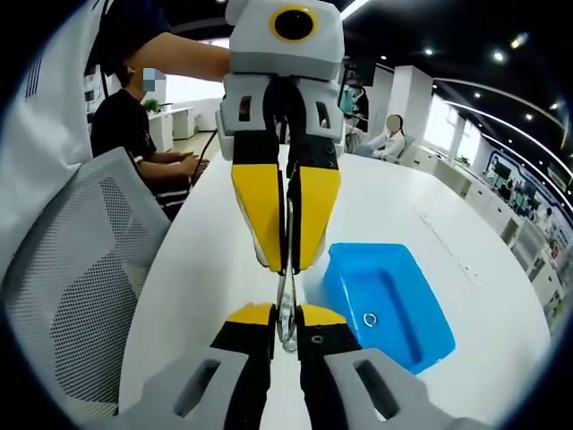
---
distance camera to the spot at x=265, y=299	20.6 cm.
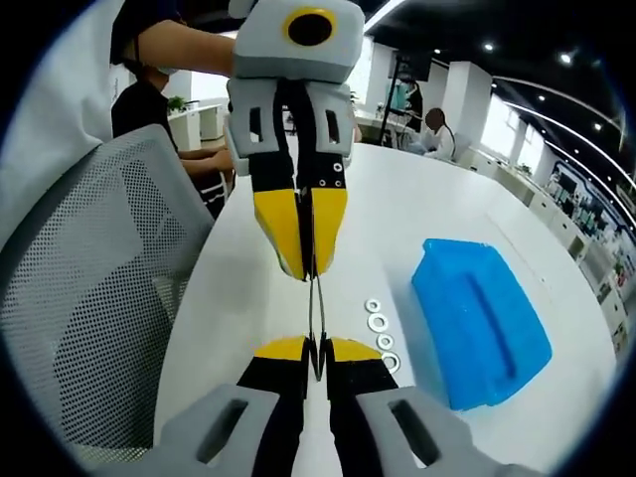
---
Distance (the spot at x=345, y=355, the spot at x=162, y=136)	28.1 cm.
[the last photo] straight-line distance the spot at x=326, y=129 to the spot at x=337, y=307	14.6 cm.
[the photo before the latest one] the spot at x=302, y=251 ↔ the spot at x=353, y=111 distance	235.4 cm.
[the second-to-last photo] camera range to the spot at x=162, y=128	244.0 cm.
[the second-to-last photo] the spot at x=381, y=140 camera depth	201.0 cm.
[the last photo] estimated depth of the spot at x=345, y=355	8.8 cm.
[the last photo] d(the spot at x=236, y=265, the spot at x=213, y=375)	11.8 cm.
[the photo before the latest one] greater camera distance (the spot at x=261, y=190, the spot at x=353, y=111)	The spot at x=353, y=111.
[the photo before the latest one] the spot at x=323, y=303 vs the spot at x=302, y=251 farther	The spot at x=323, y=303.
